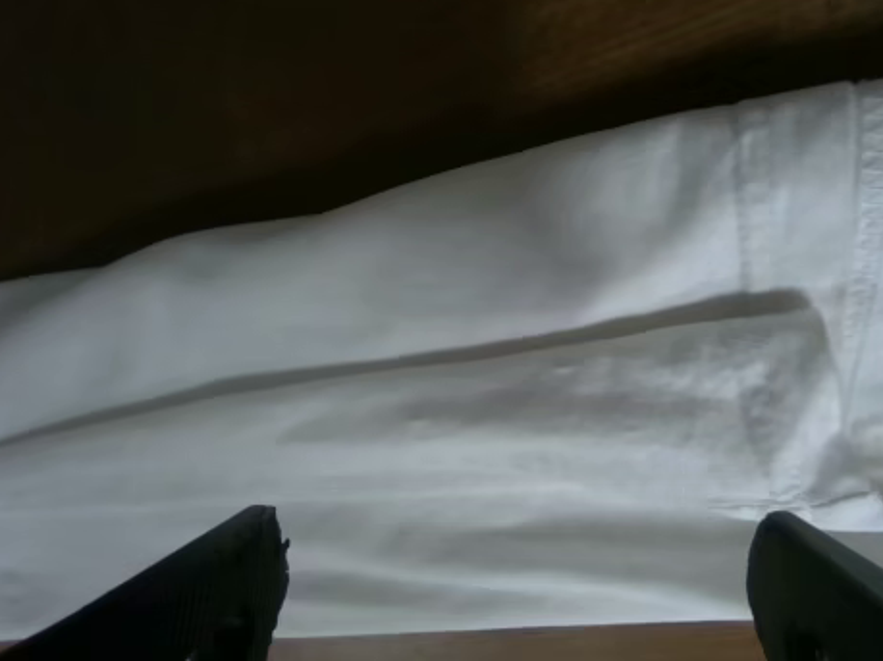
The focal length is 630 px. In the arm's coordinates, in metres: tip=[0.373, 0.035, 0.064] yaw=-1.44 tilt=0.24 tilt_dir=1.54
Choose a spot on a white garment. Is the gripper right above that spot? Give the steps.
White garment: pixel (614, 343)
Going straight down, the gripper lands at: (575, 371)
Error right in the picture: about 0.009 m
Error up in the picture: about 0.007 m
Picture right, in the arm's axes = (cos(yaw), sin(yaw)) = (cos(-1.44), sin(-1.44)) = (0.130, -0.991)
Picture up, in the arm's axes = (-sin(yaw), cos(yaw)) = (0.991, 0.130)
Move = error right * picture right + error up * picture up = 0.009 * (0.130, -0.991) + 0.007 * (0.991, 0.130) = (0.008, -0.008) m
Goal = tip + move = (0.373, 0.035) + (0.008, -0.008) = (0.381, 0.027) m
Length of the move = sqrt(0.008^2 + (-0.008)^2) = 0.011 m
Lined up (within 0.02 m)? 0.011 < 0.02, so yes
